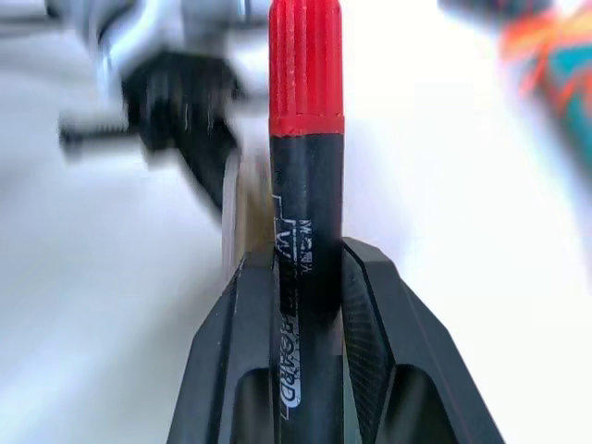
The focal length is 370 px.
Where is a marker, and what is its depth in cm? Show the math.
Pixel: (305, 65)
Endpoints: (275, 222), (341, 222)
Size in the image = 341 - 275 = 66 px
Actual size: about 1.6 cm
Distance = focal length * actual size / size in the image = 370 * 1.6 / 66 = 9.0 cm
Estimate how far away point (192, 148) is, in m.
0.18
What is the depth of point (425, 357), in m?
0.06
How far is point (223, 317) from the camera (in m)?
0.07
